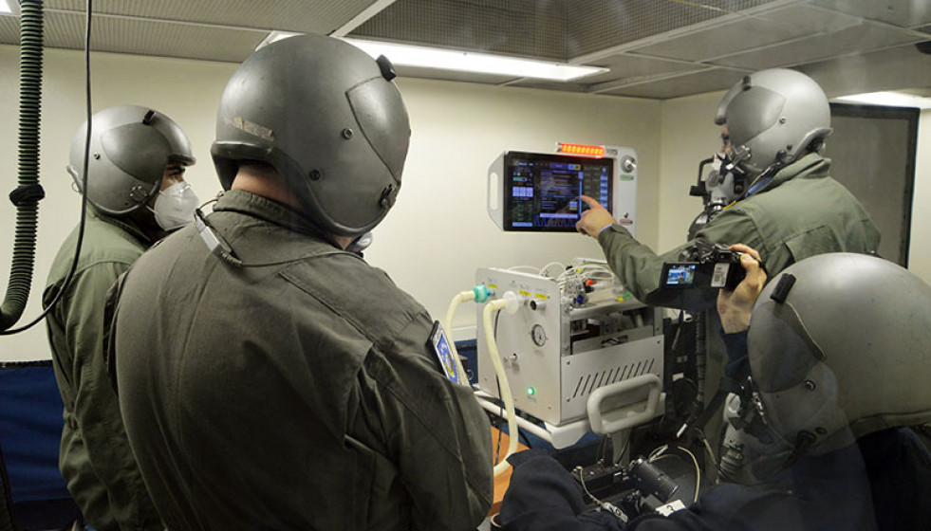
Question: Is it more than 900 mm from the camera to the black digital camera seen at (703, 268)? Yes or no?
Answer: yes

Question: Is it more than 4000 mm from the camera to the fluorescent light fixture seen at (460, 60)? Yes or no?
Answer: no

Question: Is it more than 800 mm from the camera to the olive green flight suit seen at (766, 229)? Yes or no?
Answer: yes

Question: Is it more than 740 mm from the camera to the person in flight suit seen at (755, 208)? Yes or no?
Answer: yes

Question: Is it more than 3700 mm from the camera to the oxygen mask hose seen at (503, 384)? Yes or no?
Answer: no

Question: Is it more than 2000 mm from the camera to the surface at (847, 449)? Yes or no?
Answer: no

